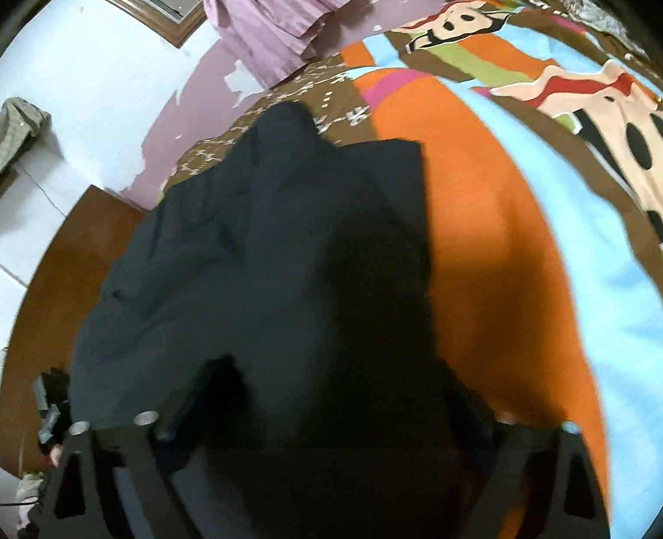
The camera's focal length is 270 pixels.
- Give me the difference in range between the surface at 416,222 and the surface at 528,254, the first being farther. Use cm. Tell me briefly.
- Close to 4.2 cm.
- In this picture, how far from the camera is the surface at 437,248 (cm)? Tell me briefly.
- 12.8 cm, roughly.
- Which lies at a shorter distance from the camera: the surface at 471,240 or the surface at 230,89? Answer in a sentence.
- It's the surface at 471,240.
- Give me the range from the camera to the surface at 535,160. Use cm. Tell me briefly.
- 10.5 cm from the camera.
